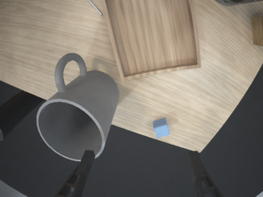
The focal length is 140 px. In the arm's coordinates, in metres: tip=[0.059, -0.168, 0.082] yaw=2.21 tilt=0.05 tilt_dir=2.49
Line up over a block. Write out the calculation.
Block: pixel (161, 127)
Where the gripper would land: (141, 100)
Offset right in the picture: about 0.033 m
Offset up in the picture: about -0.041 m
Picture right, in the arm's axes = (cos(yaw), sin(yaw)) = (cos(2.21), sin(2.21)) = (-0.597, 0.803)
Picture up, in the arm's axes = (-sin(yaw), cos(yaw)) = (-0.803, -0.597)
Move = offset right * picture right + offset up * picture up = 0.033 * (-0.597, 0.803) + (-0.041) * (-0.803, -0.597) = (0.013, 0.051) m
Goal = tip + move = (0.059, -0.168) + (0.013, 0.051) = (0.072, -0.117) m
Distance to move = sqrt(0.013^2 + 0.051^2) = 0.053 m
Lined up to begin with (within 0.02 m)? 0.053 >= 0.02, so no
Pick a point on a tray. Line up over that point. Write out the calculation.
Tray: pixel (152, 28)
Where the gripper would land: (141, 100)
Offset right in the picture: about 0.019 m
Offset up in the picture: about 0.116 m
Picture right, in the arm's axes = (cos(yaw), sin(yaw)) = (cos(2.21), sin(2.21)) = (-0.597, 0.803)
Picture up, in the arm's axes = (-sin(yaw), cos(yaw)) = (-0.803, -0.597)
Move = offset right * picture right + offset up * picture up = 0.019 * (-0.597, 0.803) + 0.116 * (-0.803, -0.597) = (-0.104, -0.054) m
Goal = tip + move = (0.059, -0.168) + (-0.104, -0.054) = (-0.045, -0.222) m
Distance to move = sqrt((-0.104)^2 + (-0.054)^2) = 0.117 m
Lined up to begin with (within 0.02 m)? 0.117 >= 0.02, so no
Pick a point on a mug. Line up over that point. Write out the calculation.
Mug: pixel (72, 122)
Where the gripper would land: (141, 100)
Offset right in the picture: about -0.108 m
Offset up in the picture: about -0.009 m
Picture right, in the arm's axes = (cos(yaw), sin(yaw)) = (cos(2.21), sin(2.21)) = (-0.597, 0.803)
Picture up, in the arm's axes = (-sin(yaw), cos(yaw)) = (-0.803, -0.597)
Move = offset right * picture right + offset up * picture up = -0.108 * (-0.597, 0.803) + (-0.009) * (-0.803, -0.597) = (0.072, -0.081) m
Goal = tip + move = (0.059, -0.168) + (0.072, -0.081) = (0.131, -0.249) m
Distance to move = sqrt(0.072^2 + (-0.081)^2) = 0.108 m
Lined up to begin with (within 0.02 m)? 0.108 >= 0.02, so no
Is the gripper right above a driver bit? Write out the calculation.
Driver bit: pixel (91, 2)
Where the gripper would land: (141, 100)
Offset right in the picture: about -0.067 m
Offset up in the picture: about 0.167 m
Picture right, in the arm's axes = (cos(yaw), sin(yaw)) = (cos(2.21), sin(2.21)) = (-0.597, 0.803)
Picture up, in the arm's axes = (-sin(yaw), cos(yaw)) = (-0.803, -0.597)
Move = offset right * picture right + offset up * picture up = -0.067 * (-0.597, 0.803) + 0.167 * (-0.803, -0.597) = (-0.094, -0.153) m
Goal = tip + move = (0.059, -0.168) + (-0.094, -0.153) = (-0.035, -0.321) m
Distance to move = sqrt((-0.094)^2 + (-0.153)^2) = 0.180 m
Lined up (within 0.02 m)? 0.180 >= 0.02, so no
